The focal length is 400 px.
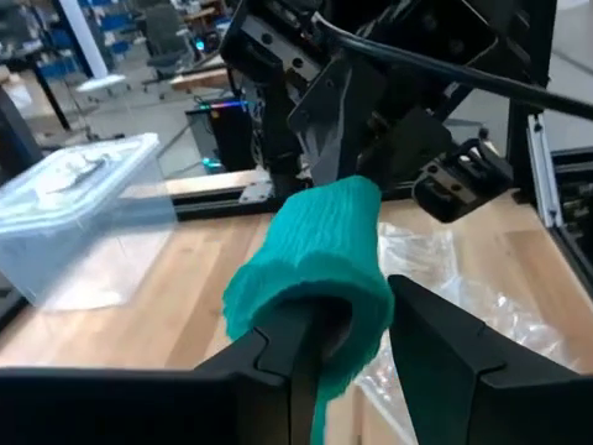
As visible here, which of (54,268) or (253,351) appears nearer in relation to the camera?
(253,351)

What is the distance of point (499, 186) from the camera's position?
22.8 centimetres

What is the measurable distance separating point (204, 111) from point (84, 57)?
1691mm

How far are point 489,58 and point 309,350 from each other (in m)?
0.185

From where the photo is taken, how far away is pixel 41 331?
1.792ft

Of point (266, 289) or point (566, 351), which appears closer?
point (266, 289)

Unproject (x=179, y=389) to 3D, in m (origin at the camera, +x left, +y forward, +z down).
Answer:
(0.010, 0.035, 0.014)

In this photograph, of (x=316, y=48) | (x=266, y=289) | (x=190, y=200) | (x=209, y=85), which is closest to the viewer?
(x=266, y=289)

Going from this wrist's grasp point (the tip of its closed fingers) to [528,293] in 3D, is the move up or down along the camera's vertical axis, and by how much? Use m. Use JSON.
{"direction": "down", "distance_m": 0.057}

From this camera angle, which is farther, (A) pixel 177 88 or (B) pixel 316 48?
(A) pixel 177 88

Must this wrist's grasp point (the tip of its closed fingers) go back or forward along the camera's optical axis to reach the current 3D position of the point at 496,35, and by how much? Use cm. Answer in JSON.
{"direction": "forward", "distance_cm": 8.1}

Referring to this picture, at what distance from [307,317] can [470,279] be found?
43.1 cm

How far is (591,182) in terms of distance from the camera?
56.6 cm

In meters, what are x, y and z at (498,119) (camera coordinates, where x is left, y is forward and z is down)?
(-0.318, 0.613, -0.162)

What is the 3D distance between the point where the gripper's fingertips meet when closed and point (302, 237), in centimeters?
2.6

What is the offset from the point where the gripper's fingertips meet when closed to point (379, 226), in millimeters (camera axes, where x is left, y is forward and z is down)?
(-106, 469, -14)

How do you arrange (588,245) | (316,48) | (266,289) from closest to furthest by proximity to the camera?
(266,289), (316,48), (588,245)

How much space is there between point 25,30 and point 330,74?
4712 mm

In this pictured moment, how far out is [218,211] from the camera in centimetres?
71.1

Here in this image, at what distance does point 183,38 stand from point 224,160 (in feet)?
9.895

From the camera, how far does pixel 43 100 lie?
439.7 centimetres

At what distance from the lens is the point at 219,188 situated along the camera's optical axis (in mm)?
771

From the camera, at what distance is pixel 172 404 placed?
35 millimetres

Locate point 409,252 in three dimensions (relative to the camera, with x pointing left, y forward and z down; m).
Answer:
(-0.148, 0.515, 0.039)

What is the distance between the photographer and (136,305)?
1.802 feet

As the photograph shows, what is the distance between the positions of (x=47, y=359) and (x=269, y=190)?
15.78 inches

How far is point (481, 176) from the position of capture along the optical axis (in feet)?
0.752
